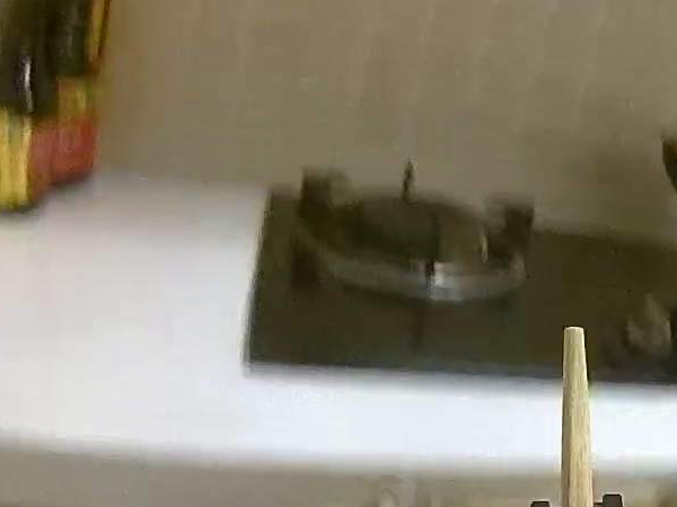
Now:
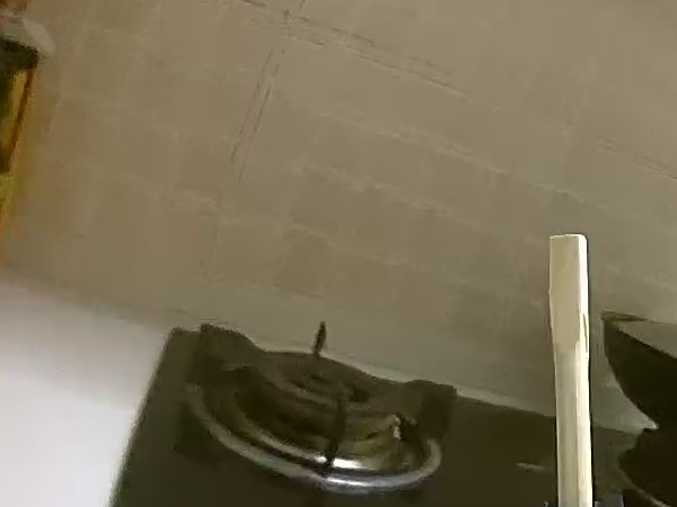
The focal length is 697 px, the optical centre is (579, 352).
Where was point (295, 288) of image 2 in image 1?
[374, 142]
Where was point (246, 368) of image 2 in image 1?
[347, 205]
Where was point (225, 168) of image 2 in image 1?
[298, 43]
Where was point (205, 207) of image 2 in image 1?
[284, 81]
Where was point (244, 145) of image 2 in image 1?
[313, 21]
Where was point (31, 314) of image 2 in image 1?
[136, 197]
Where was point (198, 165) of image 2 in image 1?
[272, 44]
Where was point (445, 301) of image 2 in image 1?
[513, 138]
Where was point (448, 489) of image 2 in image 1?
[531, 302]
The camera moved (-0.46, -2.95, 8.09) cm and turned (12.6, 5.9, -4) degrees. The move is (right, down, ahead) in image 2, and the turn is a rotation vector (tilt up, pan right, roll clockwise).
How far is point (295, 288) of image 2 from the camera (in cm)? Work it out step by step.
Match in image 1: (374, 142)
Lens distortion: too large to triangulate
Depth by eye ≈ 74.3 cm
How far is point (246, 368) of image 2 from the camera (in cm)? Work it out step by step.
Match in image 1: (347, 205)
Lens distortion: too large to triangulate
Depth by eye ≈ 49.6 cm
